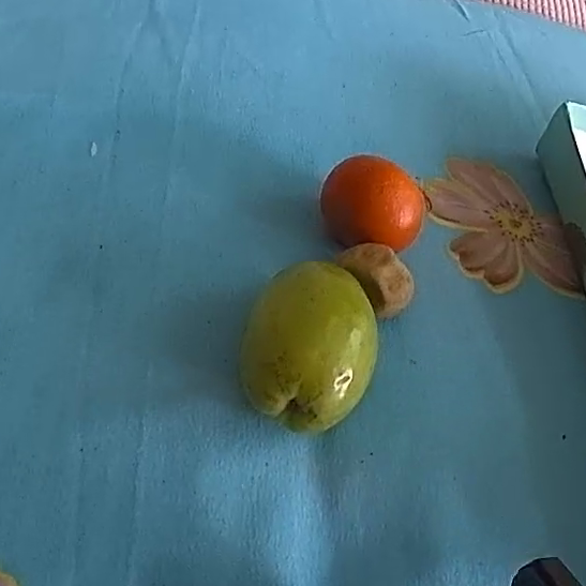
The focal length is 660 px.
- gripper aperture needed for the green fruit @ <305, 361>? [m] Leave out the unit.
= 0.036
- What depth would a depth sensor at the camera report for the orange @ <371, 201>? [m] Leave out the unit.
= 0.202
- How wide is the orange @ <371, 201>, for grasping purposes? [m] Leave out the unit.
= 0.035
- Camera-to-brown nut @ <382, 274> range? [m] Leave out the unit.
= 0.195
